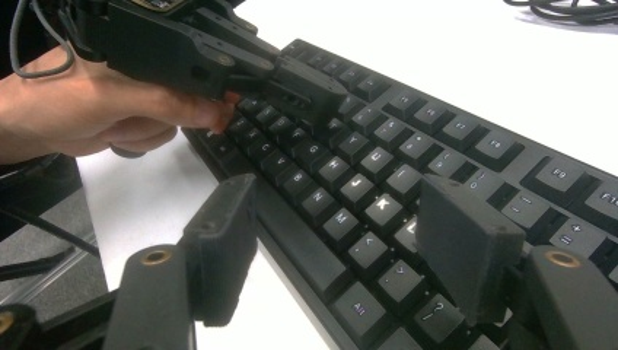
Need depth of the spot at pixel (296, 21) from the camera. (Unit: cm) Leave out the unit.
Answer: 33.9
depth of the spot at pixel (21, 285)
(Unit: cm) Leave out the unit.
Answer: 113.5
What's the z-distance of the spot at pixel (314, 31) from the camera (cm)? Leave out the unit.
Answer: 31.3
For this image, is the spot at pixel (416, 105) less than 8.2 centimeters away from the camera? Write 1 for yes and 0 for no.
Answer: 0
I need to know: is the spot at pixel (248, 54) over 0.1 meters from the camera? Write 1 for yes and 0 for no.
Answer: 1
